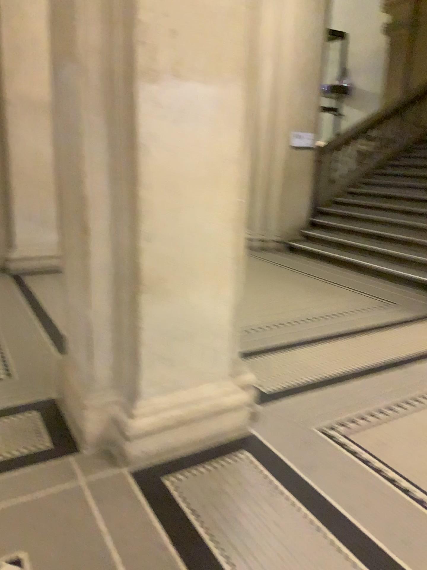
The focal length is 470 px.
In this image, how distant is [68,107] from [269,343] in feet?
7.92

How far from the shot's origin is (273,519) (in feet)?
6.41

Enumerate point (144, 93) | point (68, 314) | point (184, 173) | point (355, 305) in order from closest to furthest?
point (144, 93) < point (184, 173) < point (68, 314) < point (355, 305)

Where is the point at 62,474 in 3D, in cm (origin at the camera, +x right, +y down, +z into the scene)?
(-70, 90, 219)

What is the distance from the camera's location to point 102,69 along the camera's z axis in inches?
80.3

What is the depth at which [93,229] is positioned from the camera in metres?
2.17

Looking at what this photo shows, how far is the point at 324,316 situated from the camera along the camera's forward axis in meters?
4.50

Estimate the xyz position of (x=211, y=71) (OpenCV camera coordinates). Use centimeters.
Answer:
(-1, -91, 208)

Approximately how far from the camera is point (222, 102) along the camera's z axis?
214cm

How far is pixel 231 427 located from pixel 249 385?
13.8 inches

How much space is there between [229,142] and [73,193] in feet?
2.46

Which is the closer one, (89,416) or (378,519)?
(378,519)

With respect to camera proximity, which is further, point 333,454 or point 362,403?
point 362,403

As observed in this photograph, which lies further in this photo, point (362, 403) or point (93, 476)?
point (362, 403)

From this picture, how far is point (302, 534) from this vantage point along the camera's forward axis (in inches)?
73.9

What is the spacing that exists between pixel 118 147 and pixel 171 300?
0.75 meters

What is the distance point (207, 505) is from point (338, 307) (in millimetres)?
3119

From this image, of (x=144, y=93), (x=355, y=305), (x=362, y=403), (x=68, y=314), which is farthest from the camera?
(x=355, y=305)

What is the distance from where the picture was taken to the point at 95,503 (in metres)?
2.02

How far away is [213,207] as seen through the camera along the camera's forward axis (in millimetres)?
2240

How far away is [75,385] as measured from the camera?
2.48m

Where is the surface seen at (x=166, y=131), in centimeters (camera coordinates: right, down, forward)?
(-20, -63, 204)

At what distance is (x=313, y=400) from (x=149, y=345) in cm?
123
